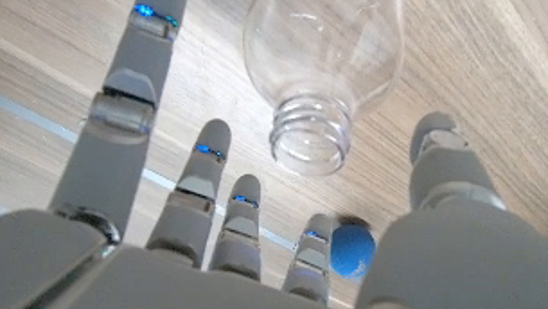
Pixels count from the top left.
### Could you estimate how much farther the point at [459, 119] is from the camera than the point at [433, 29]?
Approximately 5.1 cm

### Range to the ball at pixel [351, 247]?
Approximately 41.7 cm

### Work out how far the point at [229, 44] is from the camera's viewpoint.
Approximately 28.7 cm

